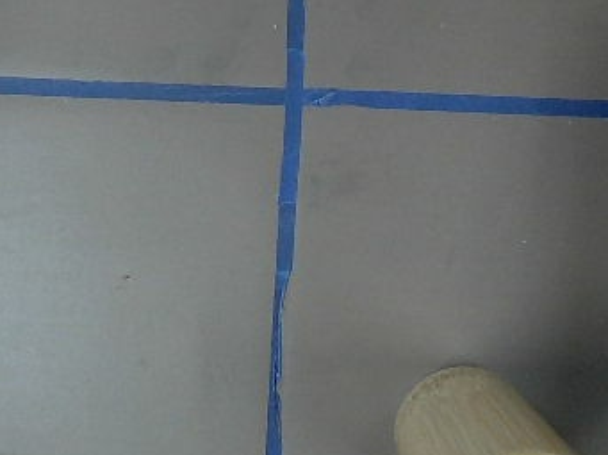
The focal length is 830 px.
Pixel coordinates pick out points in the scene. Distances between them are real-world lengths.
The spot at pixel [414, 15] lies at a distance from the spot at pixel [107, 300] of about 0.24 metres.
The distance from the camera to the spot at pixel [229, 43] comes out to 0.47 metres.
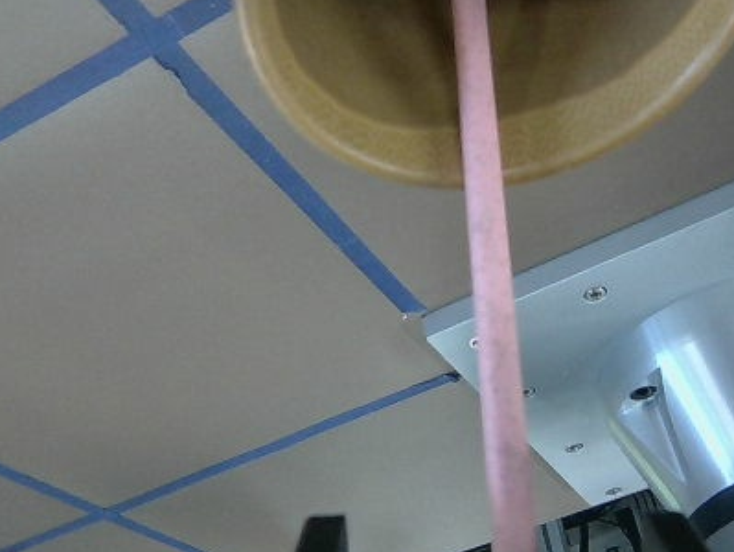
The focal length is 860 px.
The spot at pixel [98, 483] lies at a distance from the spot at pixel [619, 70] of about 0.43 metres.
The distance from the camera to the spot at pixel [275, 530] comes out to 0.58 metres.
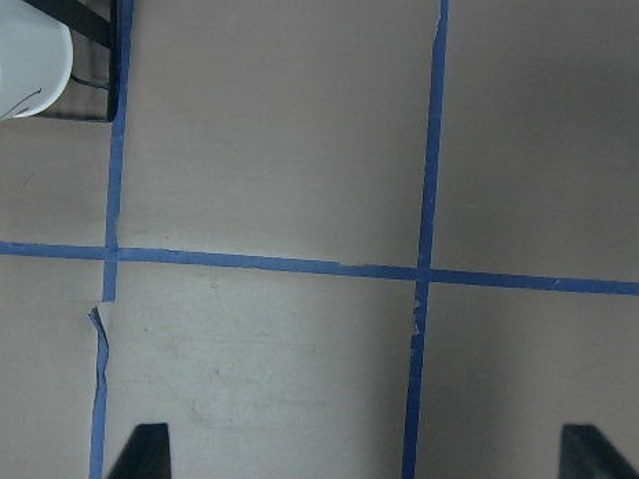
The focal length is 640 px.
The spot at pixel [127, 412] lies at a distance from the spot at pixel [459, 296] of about 0.27 metres.
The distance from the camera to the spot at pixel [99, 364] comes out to 0.50 metres.
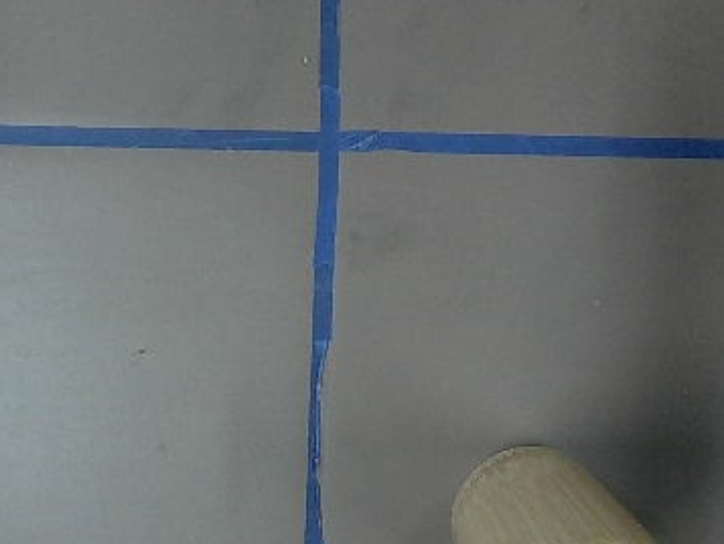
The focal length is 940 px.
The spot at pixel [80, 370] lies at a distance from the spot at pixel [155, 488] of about 0.07 metres.
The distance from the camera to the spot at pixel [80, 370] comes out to 0.48 metres.
